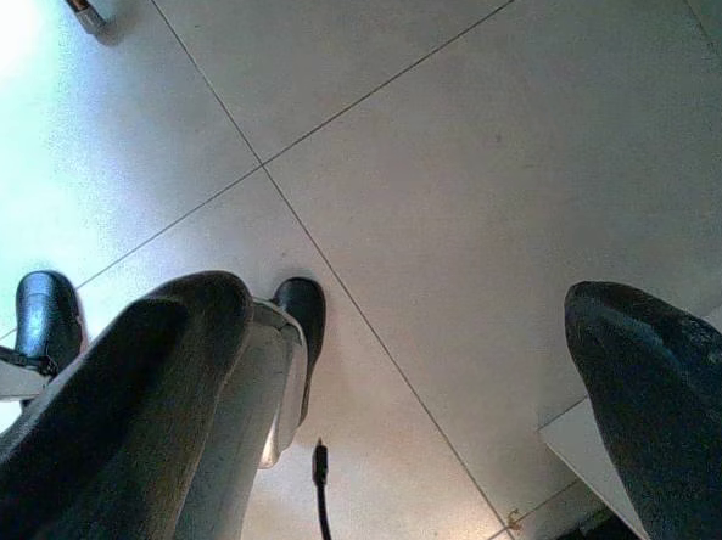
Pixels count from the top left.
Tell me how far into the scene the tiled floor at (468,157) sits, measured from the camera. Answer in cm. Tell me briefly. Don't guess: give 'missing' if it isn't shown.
That's 61.1 cm.

